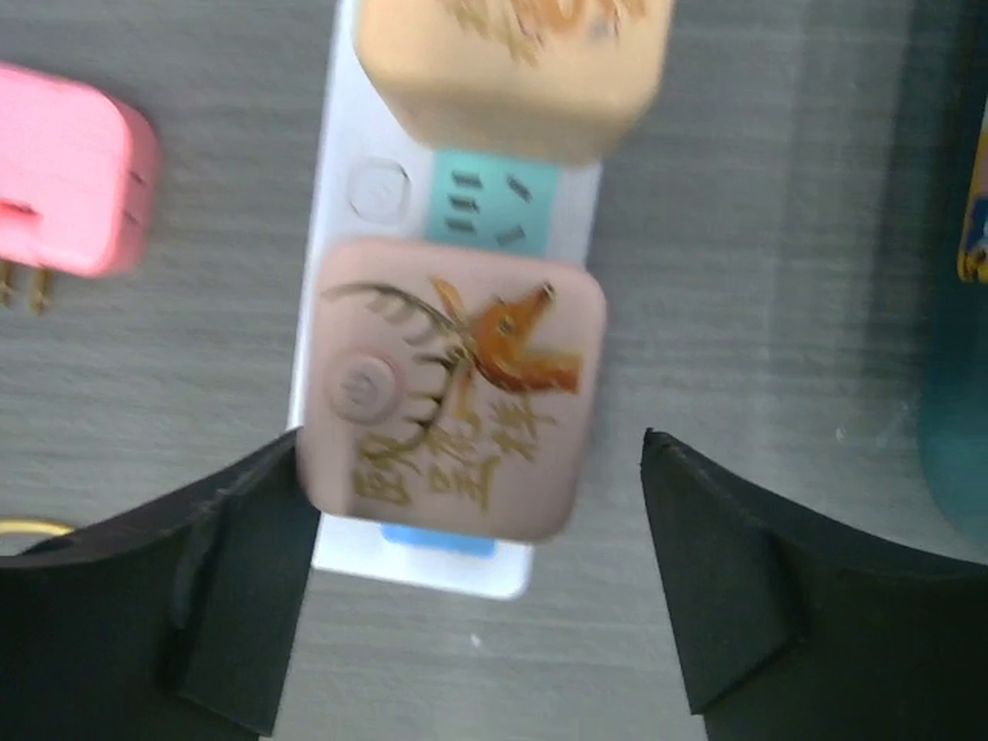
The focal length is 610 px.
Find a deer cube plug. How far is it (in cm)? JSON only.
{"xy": [454, 362], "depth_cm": 11.3}
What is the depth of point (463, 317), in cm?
11.2
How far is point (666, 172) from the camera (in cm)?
19.2
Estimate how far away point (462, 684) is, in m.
0.220
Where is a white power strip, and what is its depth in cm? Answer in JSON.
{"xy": [375, 173], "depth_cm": 16.5}
